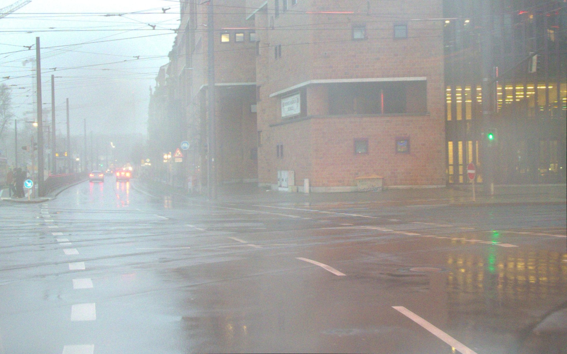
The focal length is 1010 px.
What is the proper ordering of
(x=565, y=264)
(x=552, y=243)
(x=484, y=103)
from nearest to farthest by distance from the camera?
(x=565, y=264) < (x=552, y=243) < (x=484, y=103)

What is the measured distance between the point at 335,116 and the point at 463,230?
3656 centimetres

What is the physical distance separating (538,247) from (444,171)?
41151 millimetres

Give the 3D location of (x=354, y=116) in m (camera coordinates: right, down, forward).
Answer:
(4.27, -3.30, 58.96)

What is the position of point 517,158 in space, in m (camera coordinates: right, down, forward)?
(13.28, -0.83, 57.07)

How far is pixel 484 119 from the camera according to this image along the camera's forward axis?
57.8 metres

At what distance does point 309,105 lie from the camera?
239ft

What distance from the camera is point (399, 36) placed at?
58563 mm

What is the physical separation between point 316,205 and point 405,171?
220 inches

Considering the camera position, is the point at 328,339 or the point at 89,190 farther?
the point at 89,190

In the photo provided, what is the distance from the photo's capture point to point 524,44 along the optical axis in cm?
5665

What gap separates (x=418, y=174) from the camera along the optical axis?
192ft

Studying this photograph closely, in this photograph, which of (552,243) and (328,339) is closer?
(328,339)

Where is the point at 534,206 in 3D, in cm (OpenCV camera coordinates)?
(839, 109, 3361)

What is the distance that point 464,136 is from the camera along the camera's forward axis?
193 feet

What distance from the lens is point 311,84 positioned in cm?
6097

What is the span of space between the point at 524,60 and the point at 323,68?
11409 millimetres

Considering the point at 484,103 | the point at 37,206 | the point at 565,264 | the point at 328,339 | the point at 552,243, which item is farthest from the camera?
the point at 484,103

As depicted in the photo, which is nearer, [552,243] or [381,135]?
[552,243]

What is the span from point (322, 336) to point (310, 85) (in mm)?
53065

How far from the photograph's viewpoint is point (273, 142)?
74072 mm

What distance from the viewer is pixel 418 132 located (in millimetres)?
58608

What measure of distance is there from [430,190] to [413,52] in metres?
7.97
